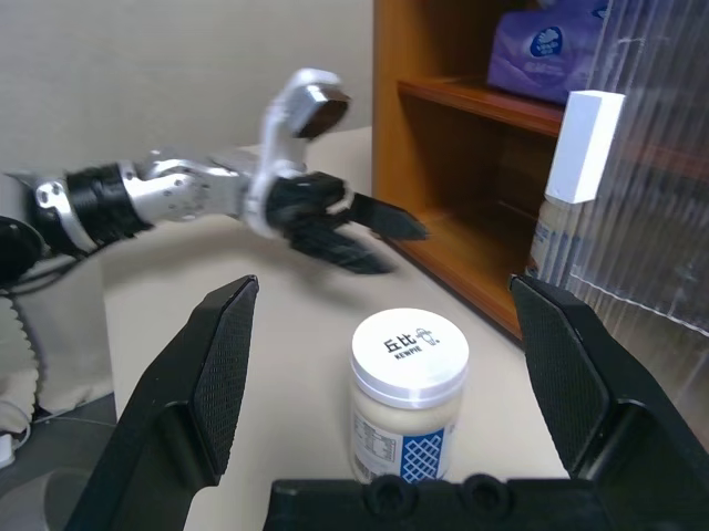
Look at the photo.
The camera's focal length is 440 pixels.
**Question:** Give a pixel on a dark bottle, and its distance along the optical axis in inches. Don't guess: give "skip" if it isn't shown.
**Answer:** skip

